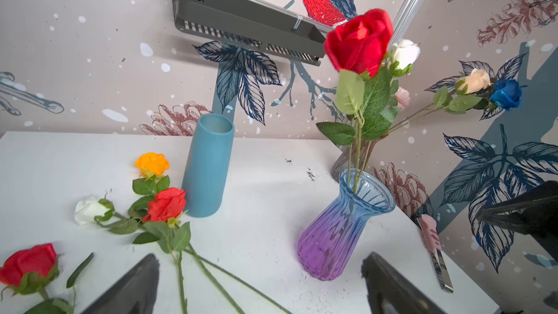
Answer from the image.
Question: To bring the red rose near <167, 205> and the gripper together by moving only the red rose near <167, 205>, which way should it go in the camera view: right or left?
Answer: right

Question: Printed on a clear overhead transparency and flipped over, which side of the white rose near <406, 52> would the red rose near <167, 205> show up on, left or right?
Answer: right

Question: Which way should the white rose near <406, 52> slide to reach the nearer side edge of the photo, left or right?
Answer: right

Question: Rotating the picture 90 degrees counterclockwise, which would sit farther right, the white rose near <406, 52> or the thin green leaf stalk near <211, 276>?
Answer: the thin green leaf stalk

